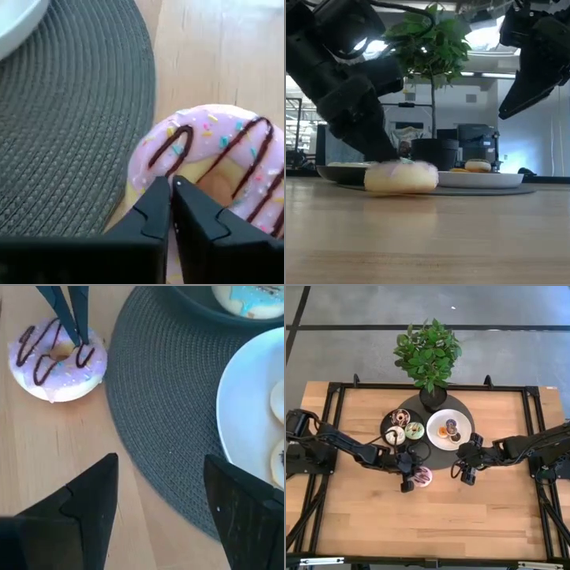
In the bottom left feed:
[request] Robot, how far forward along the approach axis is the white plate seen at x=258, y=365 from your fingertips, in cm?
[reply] 15.6 cm
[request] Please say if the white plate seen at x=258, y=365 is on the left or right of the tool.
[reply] Right
